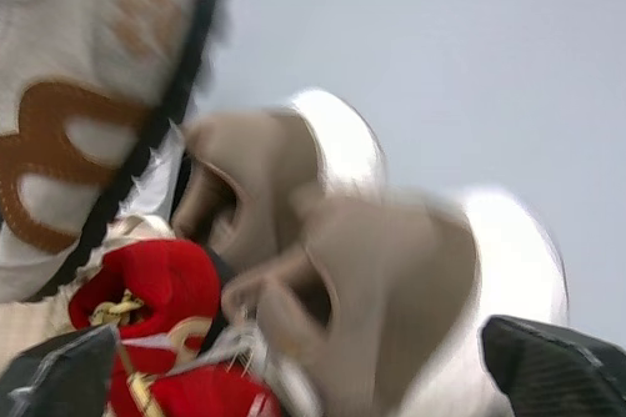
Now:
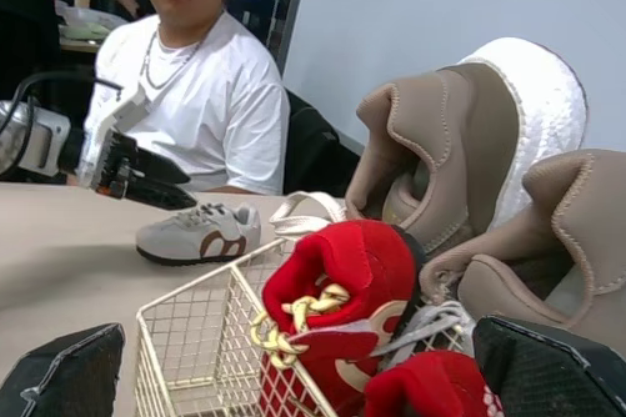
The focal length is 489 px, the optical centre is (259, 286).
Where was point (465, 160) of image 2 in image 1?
[270, 193]
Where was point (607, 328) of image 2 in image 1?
[351, 341]
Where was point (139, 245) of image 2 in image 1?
hidden
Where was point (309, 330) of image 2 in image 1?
hidden
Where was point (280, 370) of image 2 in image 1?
hidden
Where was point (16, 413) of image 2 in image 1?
on the gripper
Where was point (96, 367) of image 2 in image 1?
on the gripper
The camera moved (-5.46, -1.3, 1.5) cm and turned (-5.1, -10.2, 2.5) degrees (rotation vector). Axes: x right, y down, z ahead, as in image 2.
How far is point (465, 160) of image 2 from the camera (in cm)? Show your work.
Match in image 1: (270, 193)
Lens distortion: small
With the camera's turn undone = (270, 193) rotated by (5.1, 10.2, -2.5) degrees = (354, 142)
Disparity in x = 354 − 465 = -111 px
Pixels from centre = 354 − 259 = 95 px
Depth = (focal length × move right − pixels from centre × move ahead) / disparity = (489 × (-5.46) − 95 × 1.5) / (-111) = (-2669.94 − 142.5) / (-111) = -2812.44 / (-111) = 25.3 cm
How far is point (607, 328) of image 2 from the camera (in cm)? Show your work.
Match in image 1: (351, 341)
Lens distortion: too large to triangulate
Estimated depth ≈ 17.5 cm
